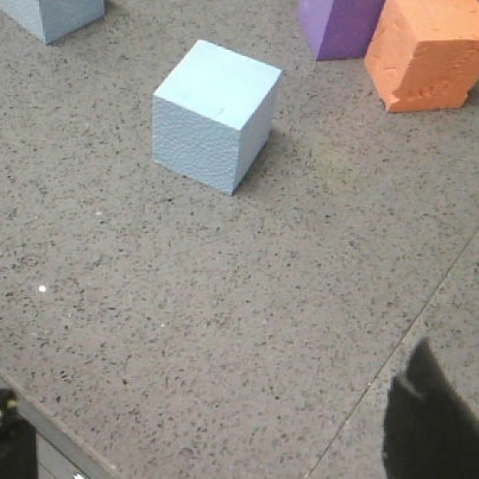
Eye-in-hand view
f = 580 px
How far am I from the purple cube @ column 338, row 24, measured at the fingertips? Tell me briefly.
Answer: Around 403 mm to the purple cube @ column 338, row 24.
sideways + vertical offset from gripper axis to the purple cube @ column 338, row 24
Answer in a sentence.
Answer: Move 102 mm right and 86 mm up.
